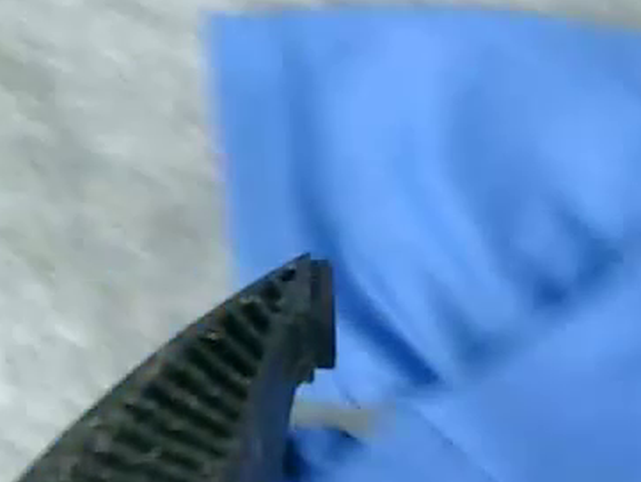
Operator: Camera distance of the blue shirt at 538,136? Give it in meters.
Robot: 0.181 m
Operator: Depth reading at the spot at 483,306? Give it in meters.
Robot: 0.195 m
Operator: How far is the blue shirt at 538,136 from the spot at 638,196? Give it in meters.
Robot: 0.027 m
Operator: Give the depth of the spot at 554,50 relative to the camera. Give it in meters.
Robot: 0.173 m
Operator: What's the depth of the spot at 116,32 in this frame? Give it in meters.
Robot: 0.190 m
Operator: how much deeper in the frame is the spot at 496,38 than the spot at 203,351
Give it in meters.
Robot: 0.067 m
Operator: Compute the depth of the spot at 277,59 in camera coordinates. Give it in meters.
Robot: 0.186 m
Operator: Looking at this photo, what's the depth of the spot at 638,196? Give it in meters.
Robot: 0.181 m
